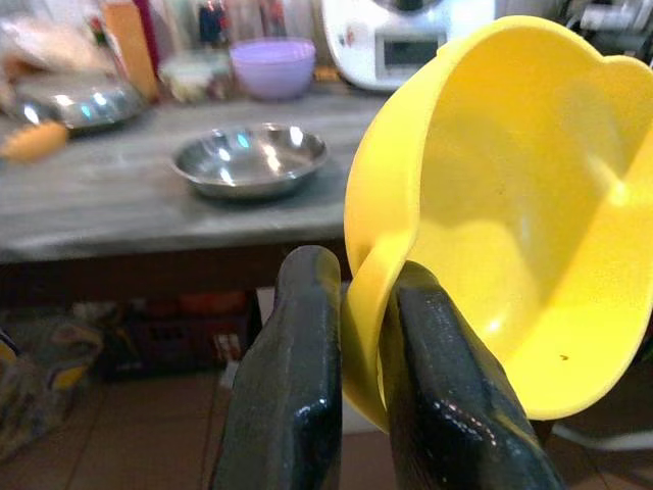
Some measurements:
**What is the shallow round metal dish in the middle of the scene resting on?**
It is resting on the grey countertop.

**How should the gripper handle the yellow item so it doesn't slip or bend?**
Keep a steady, moderate grip on its thin wall and move it slowly, without squeezing hard enough to bend it.

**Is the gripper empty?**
No, the gripper is holding something between its fingers.

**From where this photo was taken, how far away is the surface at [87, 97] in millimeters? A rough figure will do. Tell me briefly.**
About 559 mm from the camera.

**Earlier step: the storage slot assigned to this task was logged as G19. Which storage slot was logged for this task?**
The storage slot logged for this task was G19.

